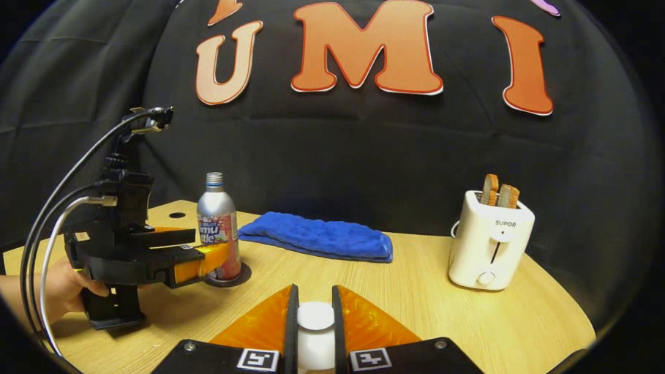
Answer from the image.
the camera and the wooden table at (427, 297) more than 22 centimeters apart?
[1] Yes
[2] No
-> 1
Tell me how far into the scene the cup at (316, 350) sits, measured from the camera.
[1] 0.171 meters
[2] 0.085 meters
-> 2
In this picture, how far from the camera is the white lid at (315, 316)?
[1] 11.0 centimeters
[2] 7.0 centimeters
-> 1
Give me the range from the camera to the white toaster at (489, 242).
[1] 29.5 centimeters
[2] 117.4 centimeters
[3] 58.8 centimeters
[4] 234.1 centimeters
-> 1
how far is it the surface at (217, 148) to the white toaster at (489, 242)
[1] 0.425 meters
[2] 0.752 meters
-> 2
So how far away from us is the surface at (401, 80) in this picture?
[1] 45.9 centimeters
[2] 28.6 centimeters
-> 1
